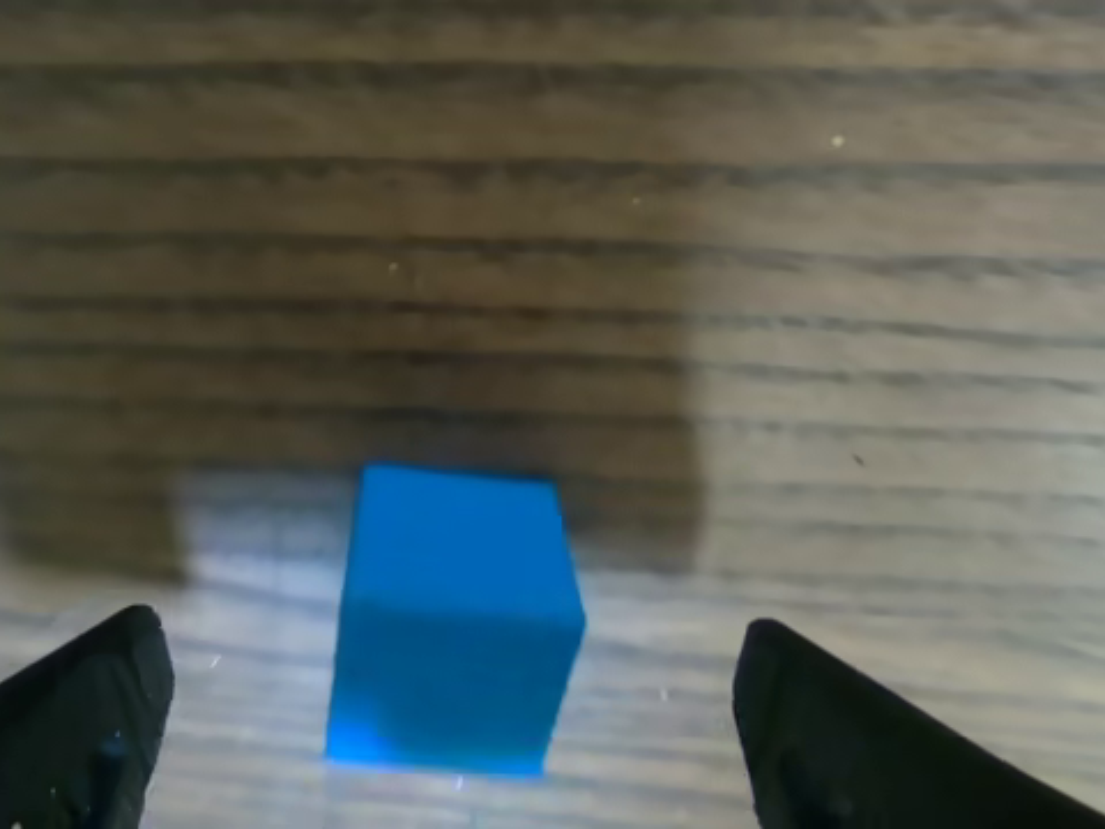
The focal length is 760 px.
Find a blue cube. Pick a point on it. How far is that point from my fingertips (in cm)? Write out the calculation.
Where the fingertips would meet: at (450, 654), depth ≈ 9.9 cm
Blue cube: at (456, 620), depth ≈ 8.0 cm
Ahead = object depth − fingertip depth = 8.0 − 9.9 = -1.9 cm
Right of the fingertips ≈ 0.1 cm
Down from the fingertips ≈ -0.9 cm
Total distance = √(ahead² + right² + down²) = √((-1.9)² + 0.1² + (-0.9)²) = 2.1 cm
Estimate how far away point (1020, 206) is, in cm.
8.7
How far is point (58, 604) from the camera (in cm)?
10.9
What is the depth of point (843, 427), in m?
0.10
